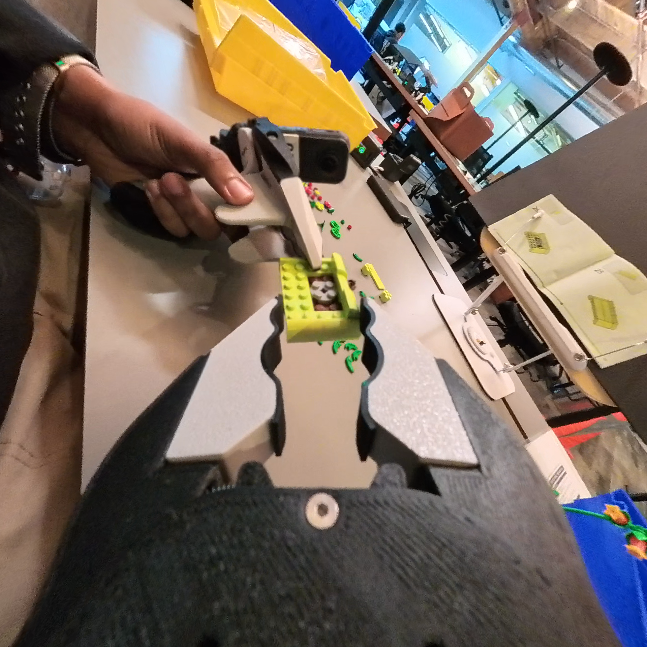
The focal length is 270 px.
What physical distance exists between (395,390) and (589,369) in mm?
450

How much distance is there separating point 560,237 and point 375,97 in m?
3.53

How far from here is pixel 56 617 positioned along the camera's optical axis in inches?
1.62

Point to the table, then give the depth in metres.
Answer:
[147,266], 0.205 metres

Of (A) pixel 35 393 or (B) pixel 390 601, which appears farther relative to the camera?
(A) pixel 35 393

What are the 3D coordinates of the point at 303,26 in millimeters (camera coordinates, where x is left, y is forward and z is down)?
(49, 669, -731)

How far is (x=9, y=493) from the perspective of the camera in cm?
12.2

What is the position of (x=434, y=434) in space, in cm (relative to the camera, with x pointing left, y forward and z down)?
(-2.8, 6.8, 2.8)

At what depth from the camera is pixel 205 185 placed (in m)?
0.20

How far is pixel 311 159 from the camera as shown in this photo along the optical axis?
260mm

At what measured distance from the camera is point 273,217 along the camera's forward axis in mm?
174

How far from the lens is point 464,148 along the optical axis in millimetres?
2166

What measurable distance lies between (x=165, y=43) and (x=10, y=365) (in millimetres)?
504

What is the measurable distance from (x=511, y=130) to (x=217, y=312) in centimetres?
653.7

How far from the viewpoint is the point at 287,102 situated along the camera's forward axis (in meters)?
0.45

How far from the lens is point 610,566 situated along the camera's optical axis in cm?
23.3

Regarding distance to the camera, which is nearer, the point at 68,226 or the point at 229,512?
the point at 229,512

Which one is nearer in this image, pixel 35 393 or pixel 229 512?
pixel 229 512
